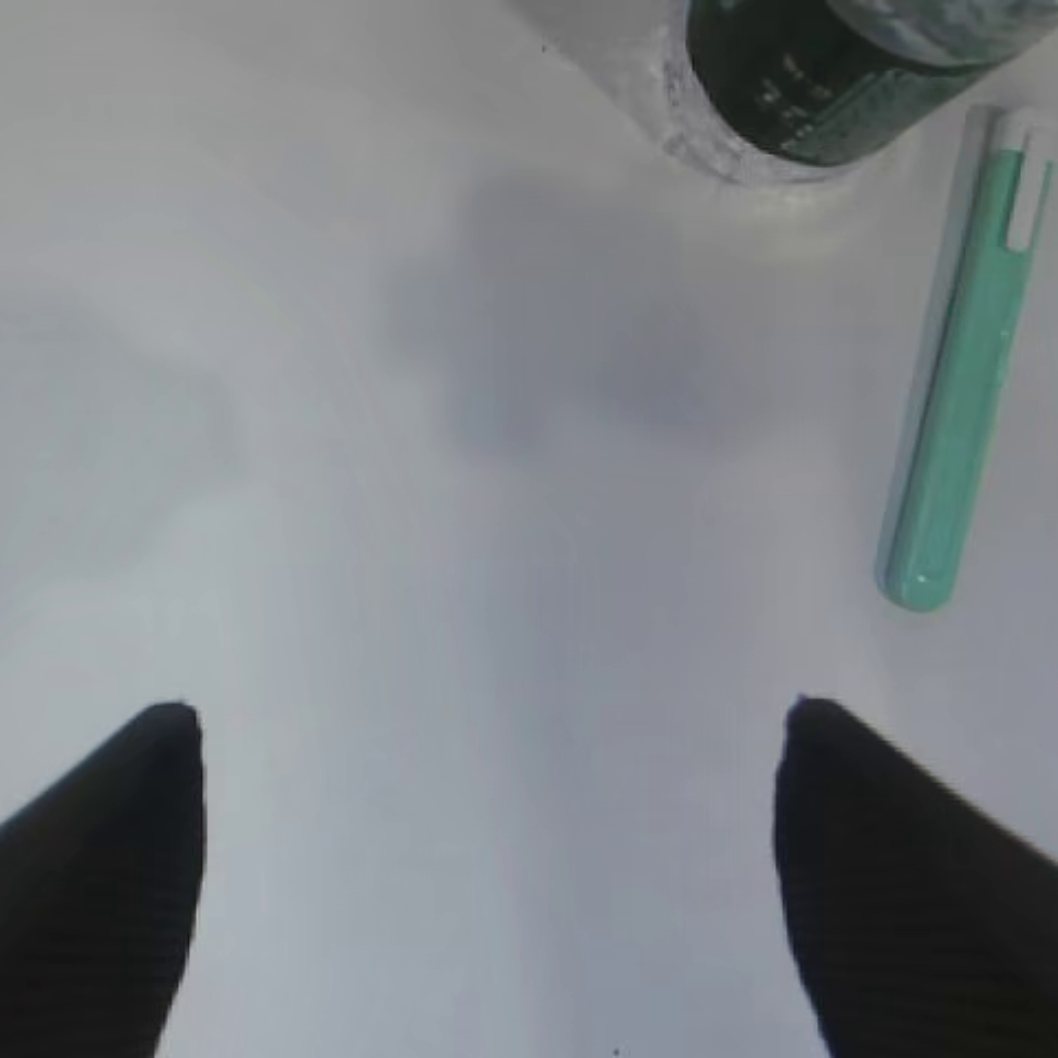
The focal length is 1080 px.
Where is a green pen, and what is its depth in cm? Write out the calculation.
Location: (964, 364)
Endpoints: (912, 608), (1033, 111)
Size in pixels = sqrt((1033 - 912)**2 + (608 - 111)**2) = 512 px
Real size ~ 12.6 cm
Distance = focal length * real size / size in pixels = 1080 * 12.6 / 512 = 26.6 cm
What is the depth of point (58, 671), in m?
0.254
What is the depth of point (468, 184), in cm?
26.5
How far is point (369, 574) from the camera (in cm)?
26.2
